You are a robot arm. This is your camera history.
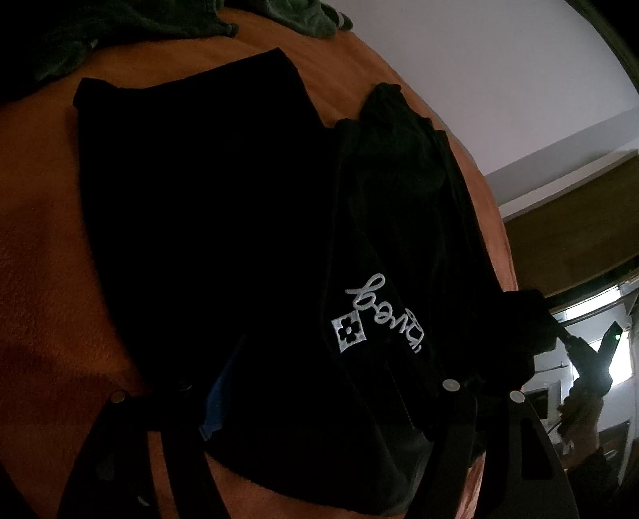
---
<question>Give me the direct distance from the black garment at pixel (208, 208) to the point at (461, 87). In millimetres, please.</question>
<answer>1128 mm or so.</answer>
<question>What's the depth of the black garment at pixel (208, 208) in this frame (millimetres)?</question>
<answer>132 mm or so.</answer>
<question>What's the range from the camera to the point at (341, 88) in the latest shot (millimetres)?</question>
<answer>Its depth is about 297 mm.</answer>
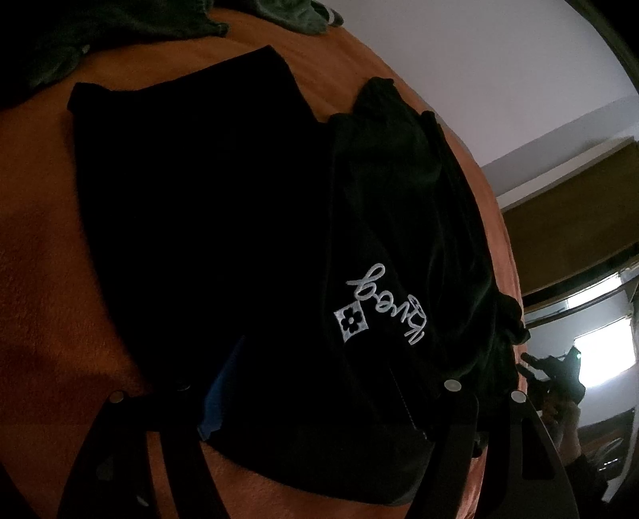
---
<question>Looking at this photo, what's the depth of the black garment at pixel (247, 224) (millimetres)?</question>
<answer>Approximately 140 mm.</answer>
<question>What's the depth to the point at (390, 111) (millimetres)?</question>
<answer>That's 314 mm.</answer>
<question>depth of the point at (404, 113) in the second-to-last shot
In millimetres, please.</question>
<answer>Roughly 358 mm.</answer>
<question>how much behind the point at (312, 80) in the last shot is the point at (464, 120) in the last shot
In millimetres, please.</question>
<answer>Roughly 553 mm.</answer>
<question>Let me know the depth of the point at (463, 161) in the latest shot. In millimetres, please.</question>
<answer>About 659 mm from the camera.</answer>
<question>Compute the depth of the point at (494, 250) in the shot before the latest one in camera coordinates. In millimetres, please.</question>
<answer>Close to 563 mm.</answer>
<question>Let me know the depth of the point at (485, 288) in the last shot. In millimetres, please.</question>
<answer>The depth is 285 mm.</answer>
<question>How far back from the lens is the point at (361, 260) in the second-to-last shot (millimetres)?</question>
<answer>The camera is 151 mm from the point at (361, 260) in the second-to-last shot.</answer>
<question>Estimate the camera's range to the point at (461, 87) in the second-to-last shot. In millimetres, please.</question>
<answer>685 mm.</answer>
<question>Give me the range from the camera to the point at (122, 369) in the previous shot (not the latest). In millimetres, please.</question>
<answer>It's roughly 79 mm from the lens.</answer>
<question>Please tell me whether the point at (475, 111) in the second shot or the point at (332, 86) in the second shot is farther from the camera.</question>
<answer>I think the point at (475, 111) in the second shot.</answer>
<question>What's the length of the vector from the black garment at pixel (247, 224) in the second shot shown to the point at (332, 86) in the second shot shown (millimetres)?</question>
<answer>Approximately 287 mm.</answer>
